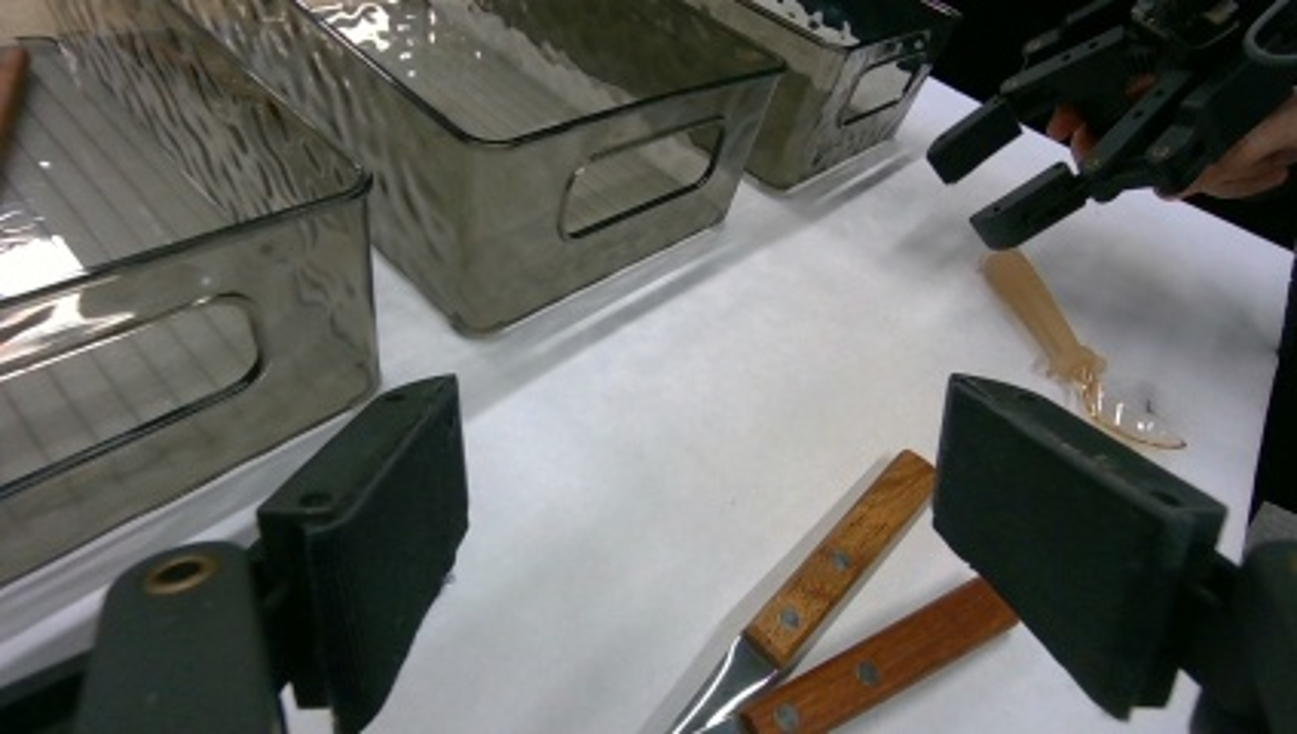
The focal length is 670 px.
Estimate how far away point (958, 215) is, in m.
0.377
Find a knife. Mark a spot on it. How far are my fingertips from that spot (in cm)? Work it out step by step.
Where the fingertips would meet: at (704, 412), depth ≈ 11.4 cm
Knife: at (763, 652), depth ≈ 16.9 cm
Forward = object depth - fingertip depth = 16.9 - 11.4 = 5.5 cm
Right of the fingertips ≈ 2.0 cm
Down from the fingertips ≈ 6.5 cm
Total distance = sqrt(forward^2 + right^2 + down^2) = sqrt(5.5^2 + 2.0^2 + 6.5^2) = 8.7 cm
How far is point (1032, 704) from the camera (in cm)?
18.6
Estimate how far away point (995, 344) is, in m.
0.301
